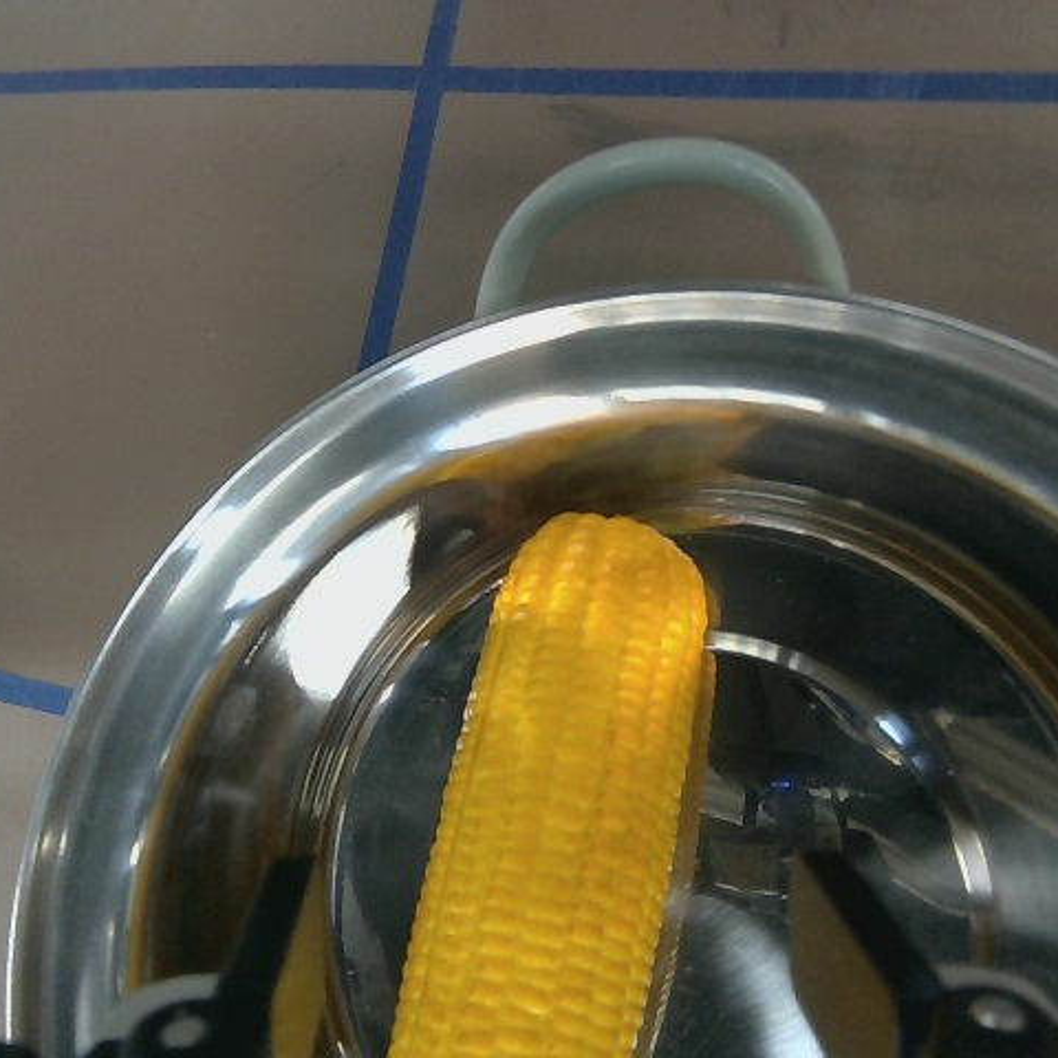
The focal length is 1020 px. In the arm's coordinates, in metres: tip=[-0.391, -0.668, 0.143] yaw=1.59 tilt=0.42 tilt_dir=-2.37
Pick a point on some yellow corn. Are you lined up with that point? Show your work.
Yellow corn: pixel (536, 931)
Where the gripper would land: (599, 865)
Error right in the image ≈ -0.012 m
Error up in the image ≈ -0.012 m
Image right, in the arm's axes = (cos(yaw), sin(yaw)) = (cos(1.59), sin(1.59)) = (-0.019, 1.000)
Image up, in the arm's axes = (-sin(yaw), cos(yaw)) = (-1.000, -0.019)
Move = error right × image right + error up × image up = -0.012 × (-0.019, 1.000) + (-0.012) × (-1.000, -0.019) = (0.012, -0.012) m
Target = tip + move = (-0.391, -0.668) + (0.012, -0.012) = (-0.379, -0.680) m
Distance to move = √(0.012² + (-0.012)²) = 0.017 m
Lined up (within 0.02 m)? 0.017 < 0.02, so yes
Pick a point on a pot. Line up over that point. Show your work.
Pot: pixel (918, 508)
Where the gripper would land: (599, 865)
Error right in the image ≈ 0.064 m
Error up in the image ≈ 0.068 m
Image right, in the arm's axes = (cos(yaw), sin(yaw)) = (cos(1.59), sin(1.59)) = (-0.019, 1.000)
Image up, in the arm's axes = (-sin(yaw), cos(yaw)) = (-1.000, -0.019)
Move = error right × image right + error up × image up = 0.064 × (-0.019, 1.000) + 0.068 × (-1.000, -0.019) = (-0.069, 0.063) m
Target = tip + move = (-0.391, -0.668) + (-0.069, 0.063) = (-0.460, -0.605) m
Distance to move = √((-0.069)² + 0.063²) = 0.093 m
Lined up to begin with (within 0.02 m)? 0.093 ≥ 0.02, so no
